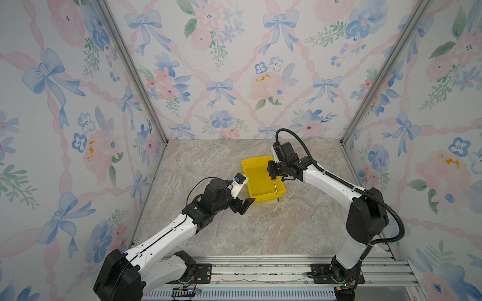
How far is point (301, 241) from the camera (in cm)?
84.0
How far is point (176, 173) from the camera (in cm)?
106.8
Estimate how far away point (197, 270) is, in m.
0.76
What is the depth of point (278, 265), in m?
0.79
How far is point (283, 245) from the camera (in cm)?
83.0
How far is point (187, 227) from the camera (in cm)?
52.7
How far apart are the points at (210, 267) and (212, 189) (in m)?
0.40
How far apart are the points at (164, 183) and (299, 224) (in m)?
0.73
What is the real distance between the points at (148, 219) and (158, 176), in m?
0.25
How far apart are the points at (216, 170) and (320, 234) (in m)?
0.62
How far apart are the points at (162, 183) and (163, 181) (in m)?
0.02
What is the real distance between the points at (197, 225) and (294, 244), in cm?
49.0
